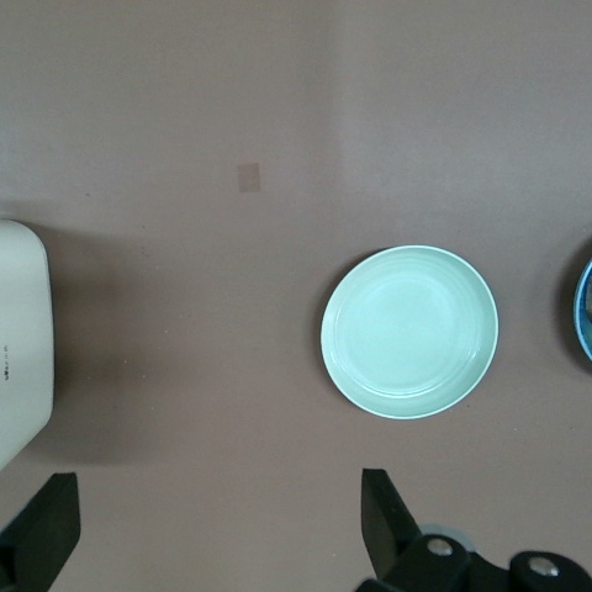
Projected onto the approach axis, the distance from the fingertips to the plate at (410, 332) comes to 0.380 m.
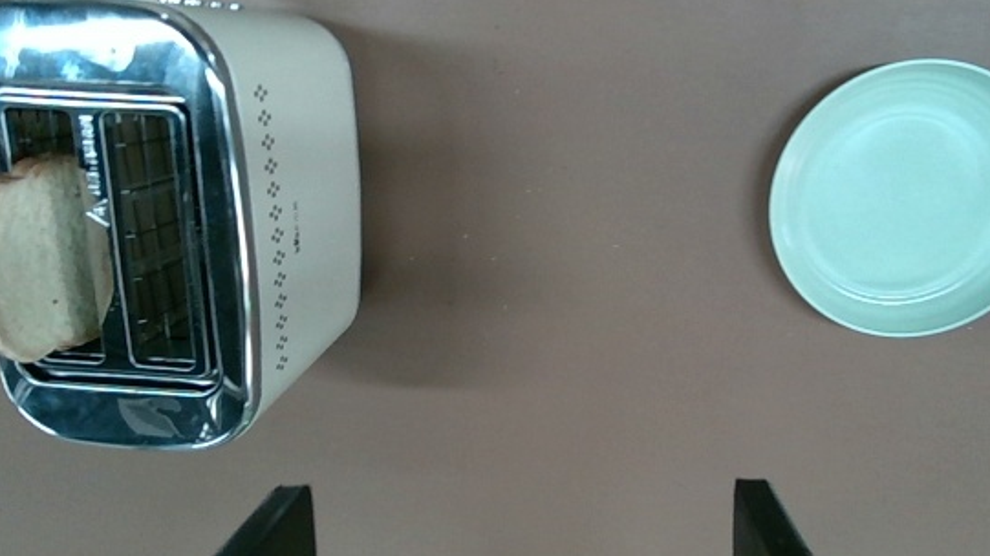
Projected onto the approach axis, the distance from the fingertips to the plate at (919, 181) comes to 0.345 m.
